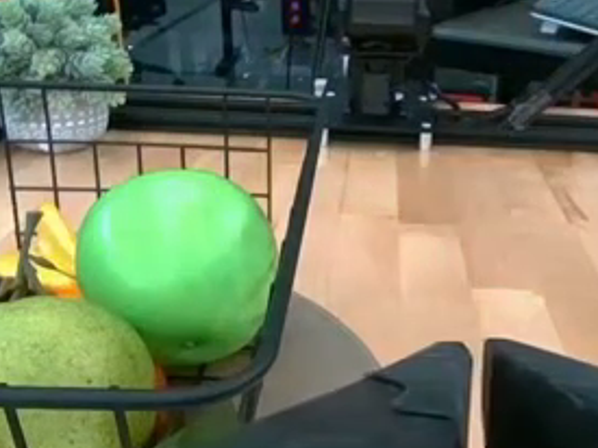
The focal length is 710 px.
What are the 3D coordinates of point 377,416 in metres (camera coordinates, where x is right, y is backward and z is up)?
(0.008, -0.067, -0.018)

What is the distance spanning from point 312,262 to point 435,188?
193 mm

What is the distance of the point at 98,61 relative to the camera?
0.673 m

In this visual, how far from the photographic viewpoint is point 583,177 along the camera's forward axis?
0.686 m

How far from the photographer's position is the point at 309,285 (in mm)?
482

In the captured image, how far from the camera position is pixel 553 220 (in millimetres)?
589

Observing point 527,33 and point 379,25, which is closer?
point 379,25

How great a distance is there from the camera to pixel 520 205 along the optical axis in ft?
2.031

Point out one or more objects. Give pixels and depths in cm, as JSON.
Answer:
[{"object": "pear", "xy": [16, 344], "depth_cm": 24.3}, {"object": "green apple", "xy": [175, 268], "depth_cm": 28.6}]

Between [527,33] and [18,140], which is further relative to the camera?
[527,33]

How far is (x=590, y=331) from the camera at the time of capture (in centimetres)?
42.9

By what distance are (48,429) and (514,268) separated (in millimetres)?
367

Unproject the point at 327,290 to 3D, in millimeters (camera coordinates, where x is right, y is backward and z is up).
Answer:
(21, -477, -45)

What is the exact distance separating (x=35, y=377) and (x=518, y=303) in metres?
0.323

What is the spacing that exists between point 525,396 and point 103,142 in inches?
25.21

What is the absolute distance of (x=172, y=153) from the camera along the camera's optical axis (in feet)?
2.262

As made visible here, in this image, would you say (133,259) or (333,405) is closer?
(333,405)

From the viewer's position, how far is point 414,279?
49.5 cm
